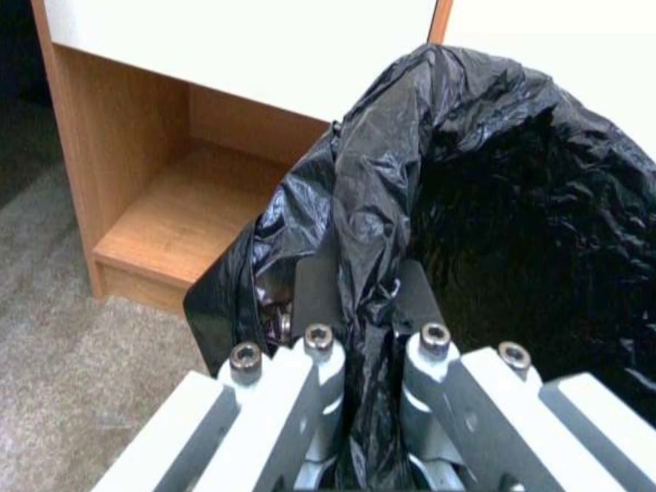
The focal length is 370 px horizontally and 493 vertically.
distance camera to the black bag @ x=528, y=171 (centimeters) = 17.8
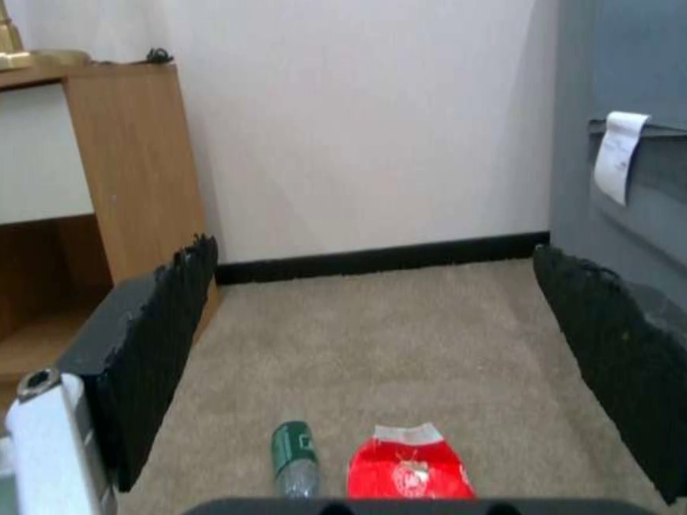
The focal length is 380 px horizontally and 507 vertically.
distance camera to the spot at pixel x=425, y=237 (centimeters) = 96.5
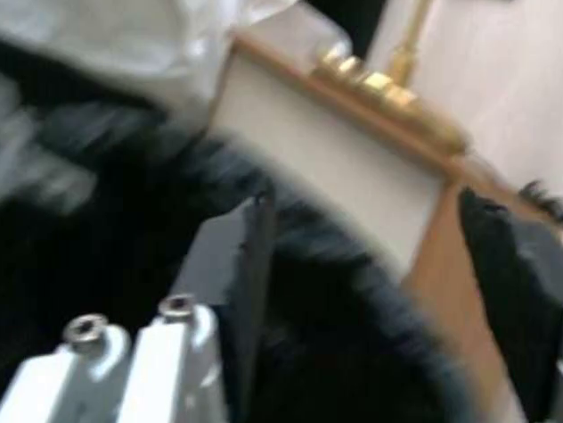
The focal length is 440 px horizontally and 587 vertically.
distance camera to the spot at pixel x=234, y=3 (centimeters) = 69.1
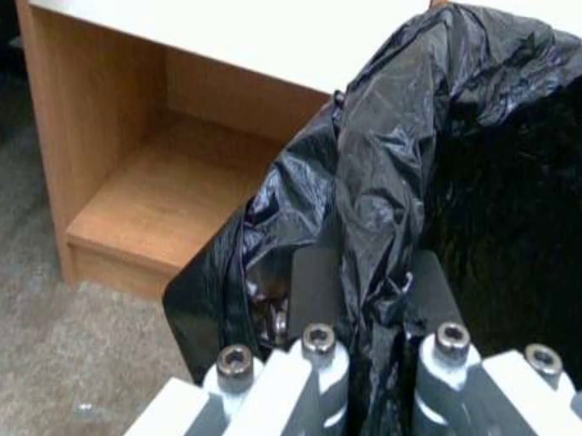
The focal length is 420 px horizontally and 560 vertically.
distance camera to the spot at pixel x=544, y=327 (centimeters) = 19.9
